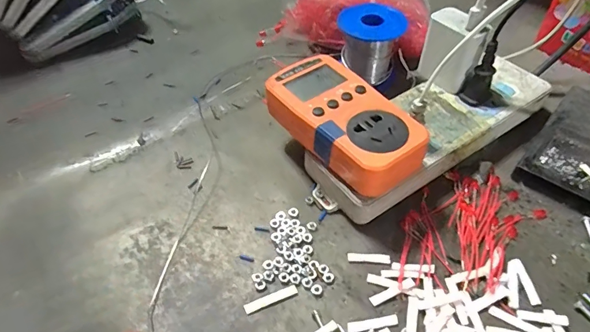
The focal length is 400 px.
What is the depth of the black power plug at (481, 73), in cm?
33.3
